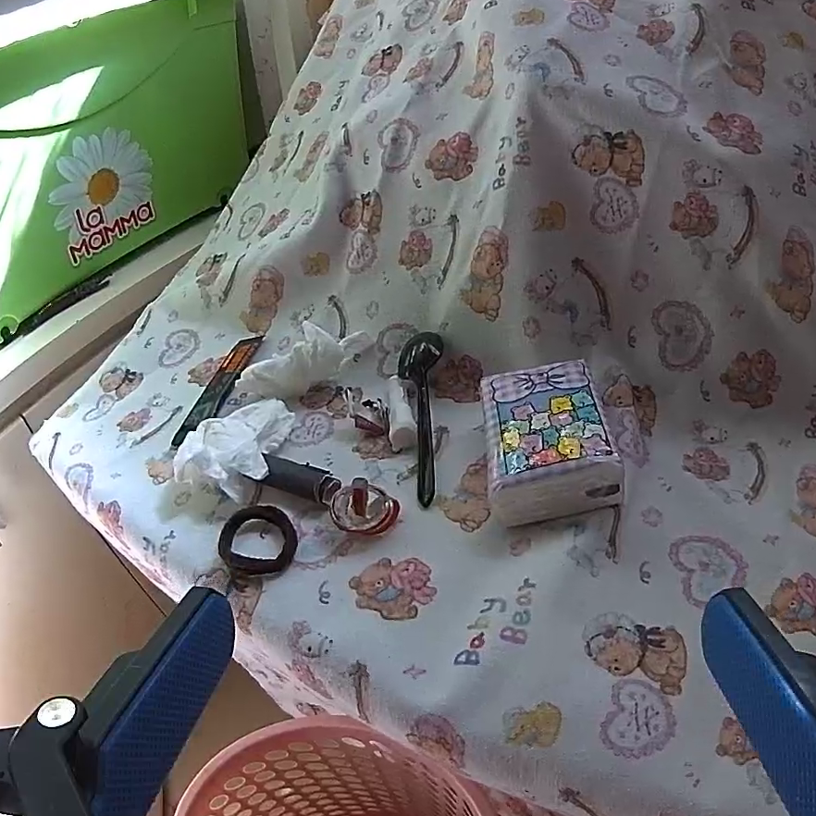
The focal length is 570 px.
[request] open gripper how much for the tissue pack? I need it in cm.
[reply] 5.0
